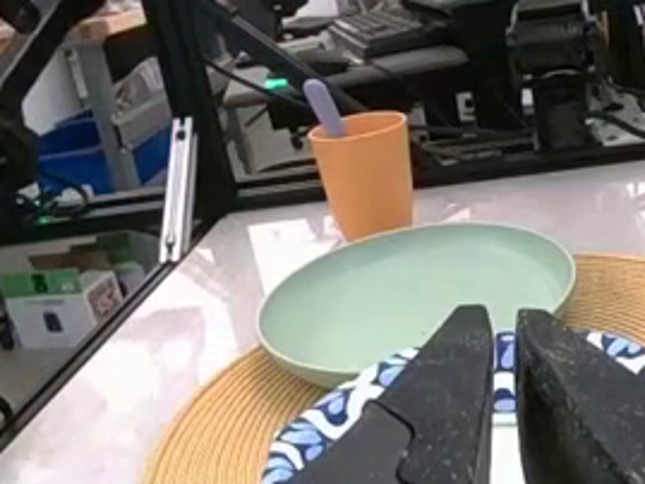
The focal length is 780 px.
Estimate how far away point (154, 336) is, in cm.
59.1
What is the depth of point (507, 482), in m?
0.337
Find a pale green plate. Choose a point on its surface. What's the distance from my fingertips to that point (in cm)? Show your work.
Where the fingertips would meet: at (507, 339), depth ≈ 10.9 cm
Pale green plate: at (365, 300), depth ≈ 56.0 cm
Forward = object depth − fingertip depth = 56.0 − 10.9 = 45.1 cm
Right of the fingertips ≈ -5.9 cm
Down from the fingertips ≈ 4.9 cm
Distance = √(forward² + right² + down²) = √(45.1² + (-5.9)² + 4.9²) = 45.7 cm
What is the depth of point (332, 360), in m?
0.491
